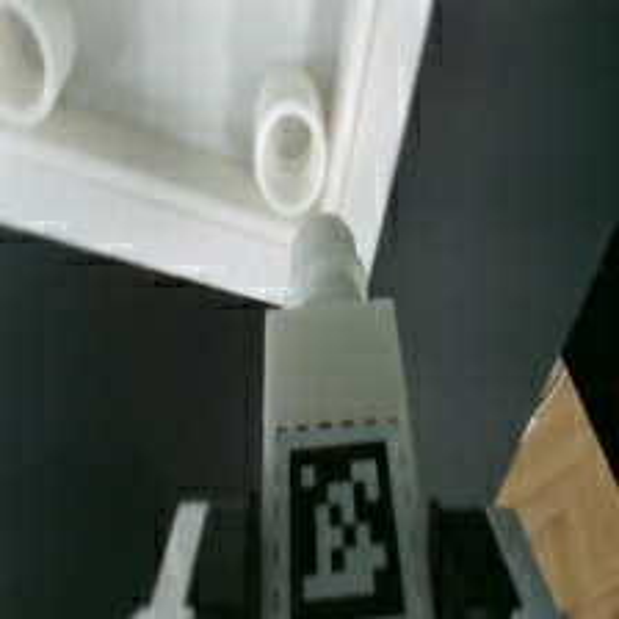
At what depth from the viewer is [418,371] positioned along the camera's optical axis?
28.8 cm

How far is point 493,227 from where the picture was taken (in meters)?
0.256

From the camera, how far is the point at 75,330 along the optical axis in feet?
0.832

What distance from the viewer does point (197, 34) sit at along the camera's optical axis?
20.4cm

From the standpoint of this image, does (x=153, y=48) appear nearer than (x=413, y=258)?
Yes

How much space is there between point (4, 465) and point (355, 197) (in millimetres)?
250

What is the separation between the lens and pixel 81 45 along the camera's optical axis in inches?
7.91

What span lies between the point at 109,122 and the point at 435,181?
0.169 m

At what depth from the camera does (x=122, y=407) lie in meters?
0.276

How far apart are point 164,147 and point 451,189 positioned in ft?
0.504

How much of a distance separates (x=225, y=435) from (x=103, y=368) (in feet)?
0.256

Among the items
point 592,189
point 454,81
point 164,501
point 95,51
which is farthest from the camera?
point 164,501

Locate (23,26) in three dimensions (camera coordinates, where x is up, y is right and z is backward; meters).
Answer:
(0.070, -0.130, -0.195)

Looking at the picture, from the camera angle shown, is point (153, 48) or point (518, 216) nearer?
point (153, 48)

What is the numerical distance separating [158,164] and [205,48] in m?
0.038

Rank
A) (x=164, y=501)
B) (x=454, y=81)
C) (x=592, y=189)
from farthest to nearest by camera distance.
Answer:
(x=164, y=501) > (x=592, y=189) > (x=454, y=81)

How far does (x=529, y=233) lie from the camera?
26.0cm

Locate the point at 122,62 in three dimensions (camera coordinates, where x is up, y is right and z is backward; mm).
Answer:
(64, -89, -205)

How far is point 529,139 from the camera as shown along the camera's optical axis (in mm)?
239

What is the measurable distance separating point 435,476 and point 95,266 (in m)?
0.241

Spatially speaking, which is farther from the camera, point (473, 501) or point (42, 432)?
point (473, 501)

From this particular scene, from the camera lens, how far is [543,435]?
137.0 centimetres

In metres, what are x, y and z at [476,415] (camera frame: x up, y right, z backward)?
(-0.044, 0.114, -0.308)
